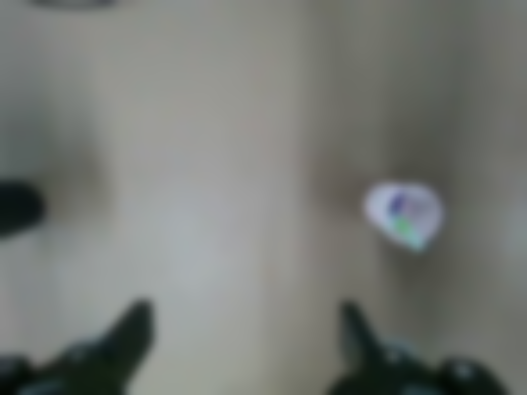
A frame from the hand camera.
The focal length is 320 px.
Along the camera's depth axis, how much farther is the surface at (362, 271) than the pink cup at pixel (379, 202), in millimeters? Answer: About 89 mm.
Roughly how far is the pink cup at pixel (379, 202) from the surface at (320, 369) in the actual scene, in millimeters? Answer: About 359 mm.
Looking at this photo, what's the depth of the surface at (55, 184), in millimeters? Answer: About 574 mm.
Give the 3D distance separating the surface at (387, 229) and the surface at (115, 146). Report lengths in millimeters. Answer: About 478 mm.
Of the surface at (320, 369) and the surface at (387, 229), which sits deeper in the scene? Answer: The surface at (320, 369).
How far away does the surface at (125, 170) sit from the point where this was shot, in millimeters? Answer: About 571 mm.
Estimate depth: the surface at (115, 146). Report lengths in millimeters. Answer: About 564 mm.
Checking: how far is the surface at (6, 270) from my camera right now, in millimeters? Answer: About 598 mm.
